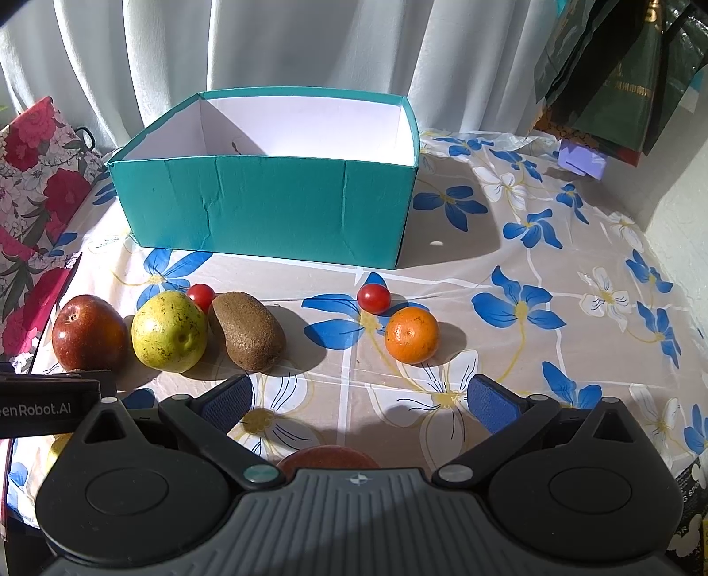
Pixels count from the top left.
### Reading this image like a line of English text, which would you reach first, the red apple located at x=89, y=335 or the mandarin located at x=411, y=336?
The red apple

### A tray lid slides in from the camera's right side. Which is hidden first: the red apple or the mandarin located at x=411, y=336?
The mandarin

### Shooting from very close at one fixed distance, which of the teal box located at x=278, y=173 or the cherry tomato located at x=375, y=297 would need more photos stitched together to cover all of it?
The teal box

### In a smallest-to-largest lineup, would putting the teal box located at x=278, y=173 before the cherry tomato located at x=375, y=297 be a mistake?
Yes

